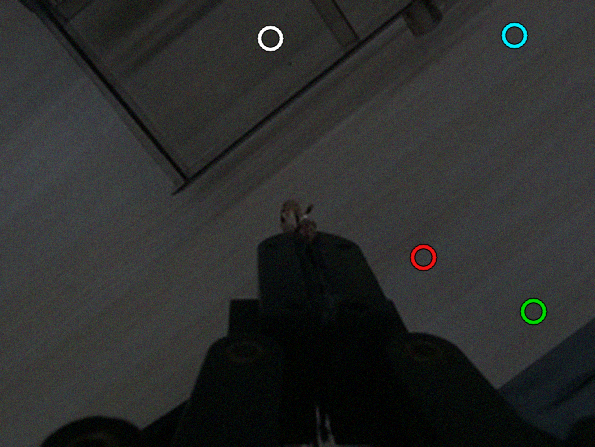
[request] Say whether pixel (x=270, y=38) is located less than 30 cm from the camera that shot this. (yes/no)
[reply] Yes.
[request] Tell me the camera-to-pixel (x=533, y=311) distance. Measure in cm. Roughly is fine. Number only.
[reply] 22
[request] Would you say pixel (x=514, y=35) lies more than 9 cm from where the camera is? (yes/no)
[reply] Yes.
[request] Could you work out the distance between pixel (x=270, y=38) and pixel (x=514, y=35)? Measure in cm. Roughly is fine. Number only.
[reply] 10
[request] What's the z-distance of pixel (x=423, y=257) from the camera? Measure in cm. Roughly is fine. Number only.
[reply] 21
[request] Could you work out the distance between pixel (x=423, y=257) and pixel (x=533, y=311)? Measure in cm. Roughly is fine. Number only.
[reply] 6
